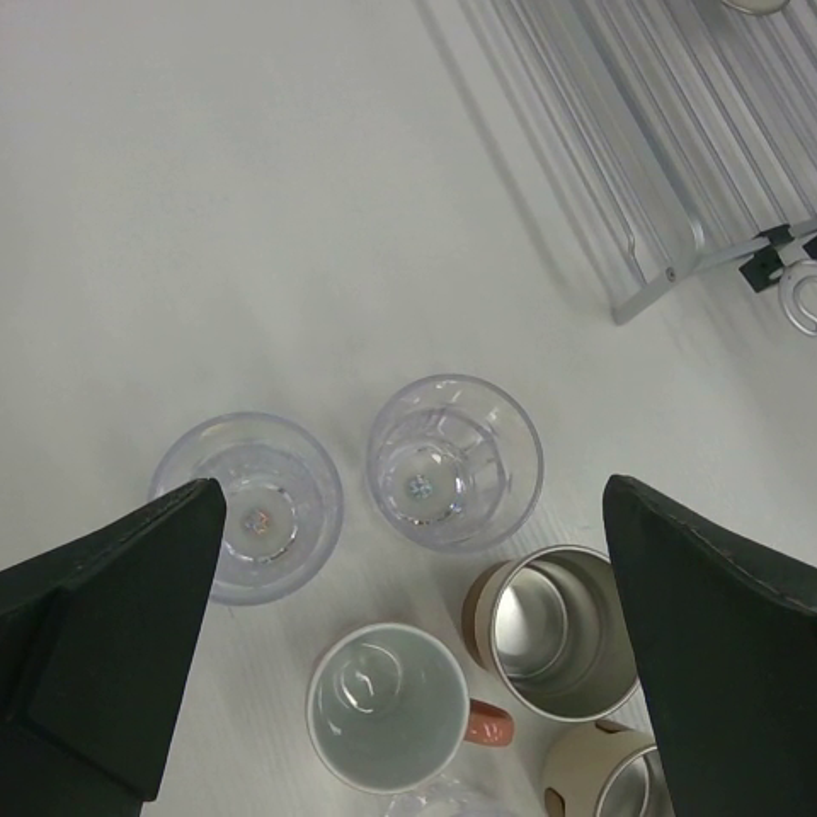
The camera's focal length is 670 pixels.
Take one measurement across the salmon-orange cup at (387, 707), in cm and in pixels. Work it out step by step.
Real size: about 6.8 cm
Edge pixels: (314, 742), (462, 673)
Apparent size = sqrt((462 - 314)^2 + (742 - 673)^2) = 163 px
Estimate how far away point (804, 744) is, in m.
0.073
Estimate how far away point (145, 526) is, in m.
0.112
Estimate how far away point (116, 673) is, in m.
0.098
